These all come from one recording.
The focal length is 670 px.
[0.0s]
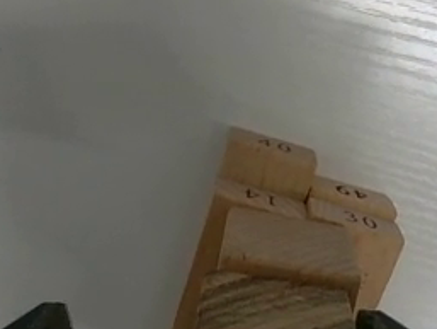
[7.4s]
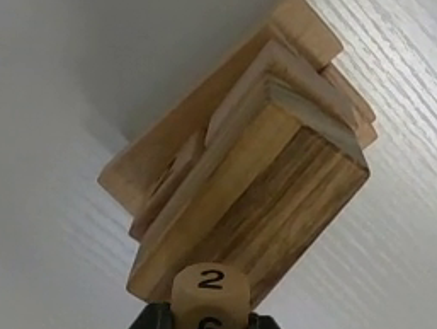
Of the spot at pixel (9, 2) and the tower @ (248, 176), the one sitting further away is the spot at pixel (9, 2).
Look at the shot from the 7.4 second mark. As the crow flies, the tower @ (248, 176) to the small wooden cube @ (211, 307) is 1.3 in.
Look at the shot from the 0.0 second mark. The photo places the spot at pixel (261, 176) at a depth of 7.0 in.
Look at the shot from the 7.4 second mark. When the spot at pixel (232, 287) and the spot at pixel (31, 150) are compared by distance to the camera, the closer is the spot at pixel (232, 287).
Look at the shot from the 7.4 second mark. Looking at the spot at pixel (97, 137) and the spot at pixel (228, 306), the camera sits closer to the spot at pixel (228, 306).
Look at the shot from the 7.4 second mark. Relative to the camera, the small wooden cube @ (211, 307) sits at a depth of 5.3 in.
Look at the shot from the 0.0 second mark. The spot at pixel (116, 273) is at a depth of 8.0 in.
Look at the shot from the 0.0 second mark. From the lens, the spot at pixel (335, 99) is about 7.3 in away.
